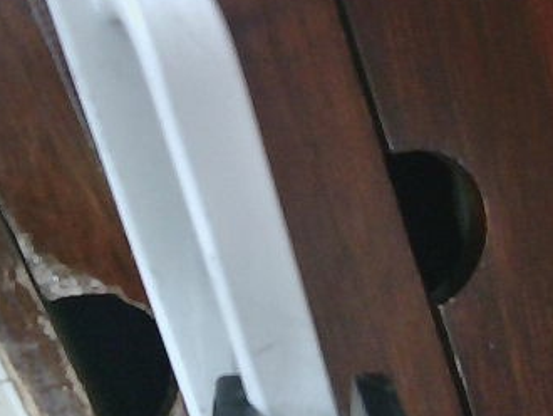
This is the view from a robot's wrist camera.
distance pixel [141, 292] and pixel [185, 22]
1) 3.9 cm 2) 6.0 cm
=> 2)
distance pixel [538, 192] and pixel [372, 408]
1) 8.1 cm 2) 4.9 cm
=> 1)
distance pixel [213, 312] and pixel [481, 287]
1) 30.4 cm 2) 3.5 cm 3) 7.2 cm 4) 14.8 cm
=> 3)
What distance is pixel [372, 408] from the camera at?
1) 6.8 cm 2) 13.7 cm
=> 2)
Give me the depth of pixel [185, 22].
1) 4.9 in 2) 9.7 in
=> 1)
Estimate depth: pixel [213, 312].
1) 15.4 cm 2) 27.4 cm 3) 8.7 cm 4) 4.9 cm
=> 1)
